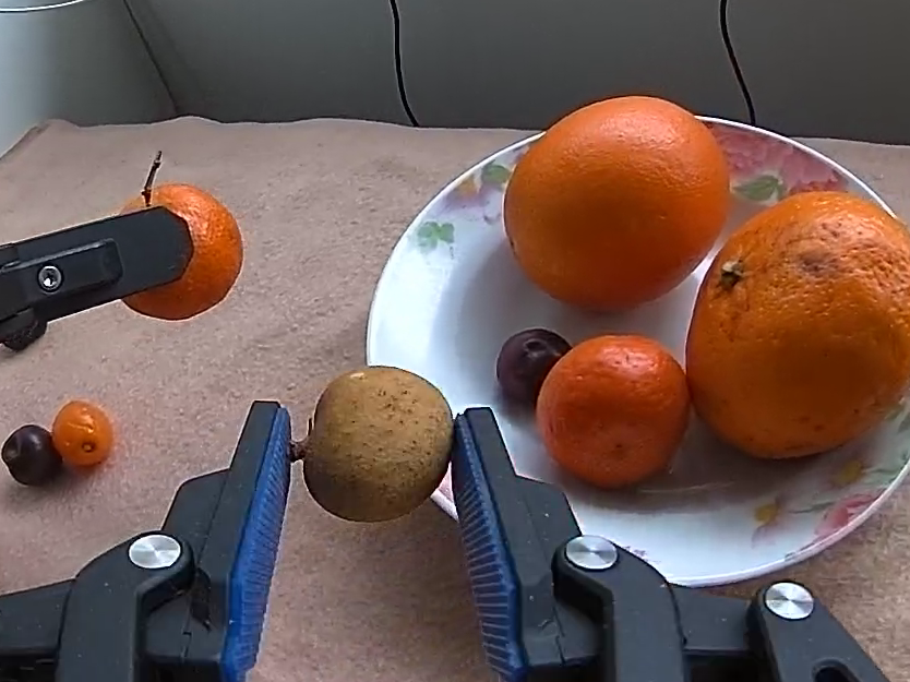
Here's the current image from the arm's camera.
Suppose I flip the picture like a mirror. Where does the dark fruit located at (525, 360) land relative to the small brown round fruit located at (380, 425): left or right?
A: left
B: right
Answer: A
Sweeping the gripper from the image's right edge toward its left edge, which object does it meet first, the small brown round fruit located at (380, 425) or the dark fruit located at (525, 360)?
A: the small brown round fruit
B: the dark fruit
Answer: B
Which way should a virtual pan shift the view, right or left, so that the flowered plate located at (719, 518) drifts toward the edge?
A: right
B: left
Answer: B
